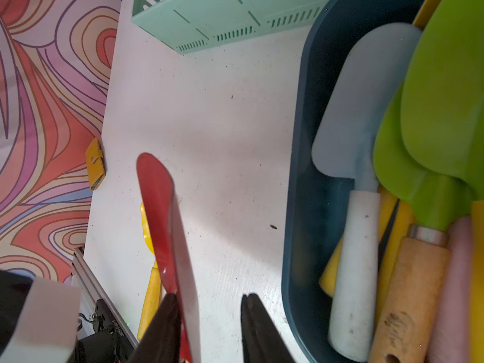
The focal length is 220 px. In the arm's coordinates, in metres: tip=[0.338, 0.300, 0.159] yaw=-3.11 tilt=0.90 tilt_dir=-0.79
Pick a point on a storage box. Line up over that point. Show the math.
Storage box: at (302, 190)
Where the gripper would land: (291, 272)
Error right in the picture ≈ 0.009 m
Error up in the picture ≈ 0.055 m
Picture right, in the arm's axes = (cos(yaw), sin(yaw)) = (cos(-3.11), sin(-3.11)) = (-1.000, -0.032)
Picture up, in the arm's axes = (-sin(yaw), cos(yaw)) = (0.032, -1.000)
Move = error right × picture right + error up × picture up = 0.009 × (-1.000, -0.032) + 0.055 × (0.032, -1.000) = (-0.007, -0.055) m
New position = tip + move = (0.338, 0.300) + (-0.007, -0.055) = (0.331, 0.245) m
Length of the move = √((-0.007)² + (-0.055)²) = 0.055 m
Lined up before moving (within 0.02 m)? 0.055 ≥ 0.02, so no
